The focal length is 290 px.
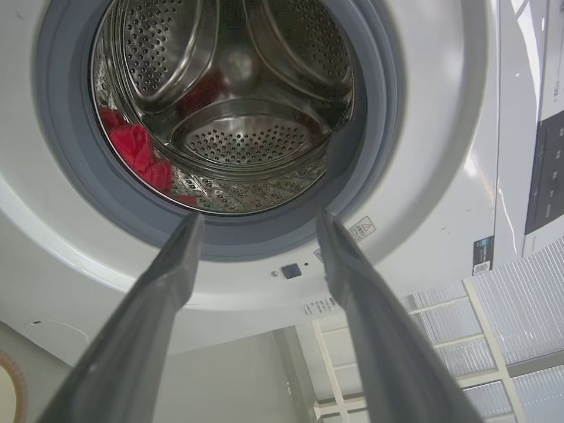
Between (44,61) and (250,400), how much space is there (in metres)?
1.254

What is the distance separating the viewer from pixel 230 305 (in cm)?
41.1

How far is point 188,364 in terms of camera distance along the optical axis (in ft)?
2.792

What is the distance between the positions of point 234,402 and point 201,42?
1.112m

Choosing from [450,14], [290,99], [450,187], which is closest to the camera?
[450,14]

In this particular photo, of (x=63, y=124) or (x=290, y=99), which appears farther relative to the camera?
(x=290, y=99)

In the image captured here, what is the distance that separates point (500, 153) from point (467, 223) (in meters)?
0.086

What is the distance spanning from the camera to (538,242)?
38.0 cm

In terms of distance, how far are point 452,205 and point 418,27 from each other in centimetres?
18.4

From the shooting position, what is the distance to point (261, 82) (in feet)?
2.029

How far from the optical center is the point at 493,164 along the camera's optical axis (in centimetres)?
30.2

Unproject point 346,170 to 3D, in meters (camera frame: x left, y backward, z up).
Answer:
(-0.072, -0.328, 0.046)

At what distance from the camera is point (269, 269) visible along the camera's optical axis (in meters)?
0.395

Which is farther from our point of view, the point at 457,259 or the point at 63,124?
the point at 457,259

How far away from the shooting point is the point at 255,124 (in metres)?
0.676

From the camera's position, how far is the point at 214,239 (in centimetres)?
37.6

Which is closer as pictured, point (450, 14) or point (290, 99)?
point (450, 14)

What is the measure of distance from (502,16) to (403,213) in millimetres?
201

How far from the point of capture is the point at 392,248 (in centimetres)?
36.1

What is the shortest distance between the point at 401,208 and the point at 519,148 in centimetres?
12.6

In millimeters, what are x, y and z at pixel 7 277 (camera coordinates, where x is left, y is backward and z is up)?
(362, -355, -88)

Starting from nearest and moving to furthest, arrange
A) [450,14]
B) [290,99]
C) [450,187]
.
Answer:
[450,14] < [450,187] < [290,99]

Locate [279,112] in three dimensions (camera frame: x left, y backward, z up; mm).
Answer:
(7, -662, 227)
